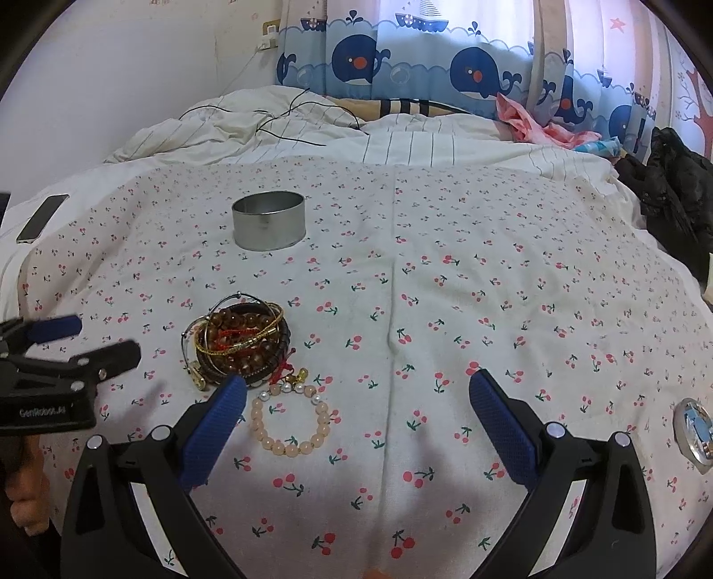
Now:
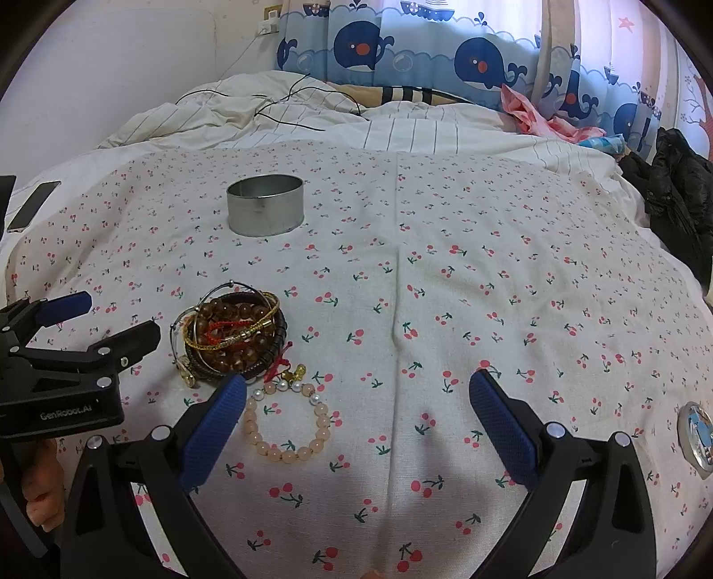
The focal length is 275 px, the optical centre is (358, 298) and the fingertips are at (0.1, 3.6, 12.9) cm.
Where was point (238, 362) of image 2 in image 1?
[245, 367]
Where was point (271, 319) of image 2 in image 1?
[275, 327]
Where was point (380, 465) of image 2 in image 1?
[375, 457]
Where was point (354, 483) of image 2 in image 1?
[351, 473]
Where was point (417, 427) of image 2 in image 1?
[409, 423]
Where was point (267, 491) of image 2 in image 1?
[271, 481]
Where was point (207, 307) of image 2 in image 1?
[217, 316]
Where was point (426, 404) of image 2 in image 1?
[418, 402]
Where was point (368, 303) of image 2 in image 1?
[365, 312]
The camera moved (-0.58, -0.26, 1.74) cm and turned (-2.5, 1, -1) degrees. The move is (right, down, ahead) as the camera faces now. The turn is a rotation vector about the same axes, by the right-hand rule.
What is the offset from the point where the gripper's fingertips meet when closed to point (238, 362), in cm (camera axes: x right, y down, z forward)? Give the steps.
Match in image 1: (245, 367)
Lens distortion: small
With the camera's turn undone = (245, 367) rotated by (2.5, -1, 1) degrees = (239, 353)
Parallax in y = 353 − 362 = -9 px, too small to triangulate
Depth by eye ≈ 16.9 cm
Right of the camera ≈ -8.0 cm
Down from the camera ≈ 4.3 cm
Offset = (right, down, depth) − fingertips = (-8.0, 4.3, 16.9) − (0.1, 3.6, 12.9) = (-8.1, 0.7, 4.0) cm
Between the fingers? no
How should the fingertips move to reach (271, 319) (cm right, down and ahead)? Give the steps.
Match in image 1: (275, 327)
Lens distortion: small
With the camera's turn undone = (275, 327) rotated by (2.5, -1, 1) degrees = (270, 314)
Parallax in y = 314 − 319 = -5 px, too small to triangulate
Depth by eye ≈ 19.2 cm
Right of the camera ≈ -6.3 cm
Down from the camera ≈ 1.5 cm
Offset = (right, down, depth) − fingertips = (-6.3, 1.5, 19.2) − (0.1, 3.6, 12.9) = (-6.4, -2.1, 6.3) cm
Between the fingers? no
